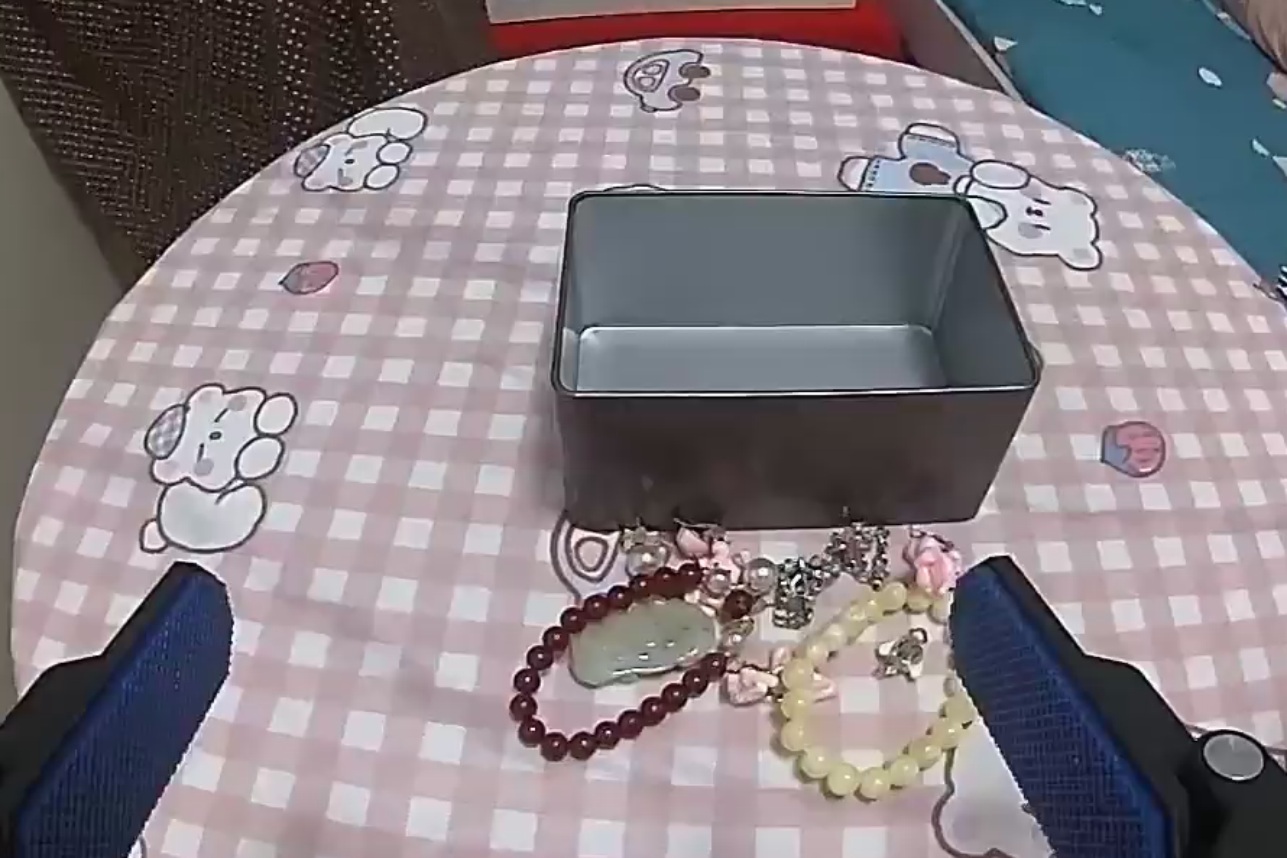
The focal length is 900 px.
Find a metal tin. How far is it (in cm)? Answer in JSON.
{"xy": [759, 358], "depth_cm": 34.2}
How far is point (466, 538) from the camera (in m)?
0.291
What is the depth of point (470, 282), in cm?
38.3
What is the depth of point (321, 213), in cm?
42.4
